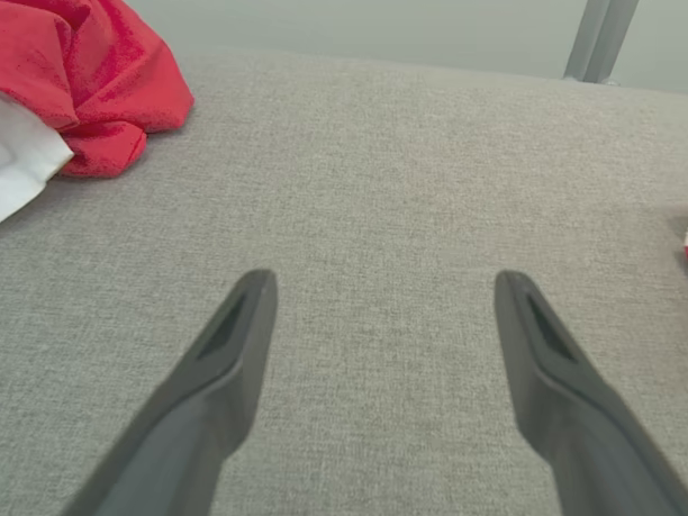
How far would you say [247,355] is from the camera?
9.0 cm

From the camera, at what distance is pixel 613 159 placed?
307 millimetres

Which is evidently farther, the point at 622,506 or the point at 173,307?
the point at 173,307

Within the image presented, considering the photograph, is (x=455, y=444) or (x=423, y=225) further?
(x=423, y=225)

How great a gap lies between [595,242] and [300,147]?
0.157 metres

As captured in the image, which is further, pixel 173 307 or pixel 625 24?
pixel 625 24

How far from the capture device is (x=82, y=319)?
8.11 inches

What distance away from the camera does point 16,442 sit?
0.172 metres

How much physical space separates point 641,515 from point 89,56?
282mm

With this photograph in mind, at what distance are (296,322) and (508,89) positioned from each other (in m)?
0.261

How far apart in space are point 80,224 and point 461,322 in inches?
6.63

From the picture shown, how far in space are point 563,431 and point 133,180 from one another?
0.239m

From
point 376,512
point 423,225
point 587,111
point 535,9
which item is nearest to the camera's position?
point 376,512

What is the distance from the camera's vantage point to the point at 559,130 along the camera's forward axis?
1.084ft

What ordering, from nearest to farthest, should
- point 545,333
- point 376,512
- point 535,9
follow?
1. point 545,333
2. point 376,512
3. point 535,9

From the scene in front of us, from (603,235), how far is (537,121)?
0.114 meters

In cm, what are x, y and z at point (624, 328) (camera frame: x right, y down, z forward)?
(11.2, 2.8, 21.3)

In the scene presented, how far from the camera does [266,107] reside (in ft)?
1.081

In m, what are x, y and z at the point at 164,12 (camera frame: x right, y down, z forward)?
(-0.213, -0.293, 0.659)

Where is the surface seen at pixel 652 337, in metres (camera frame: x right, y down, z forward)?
(0.122, 0.032, 0.210)

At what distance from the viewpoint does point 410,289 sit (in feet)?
0.734

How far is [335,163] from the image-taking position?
0.287 meters

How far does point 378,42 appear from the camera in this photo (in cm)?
68.4
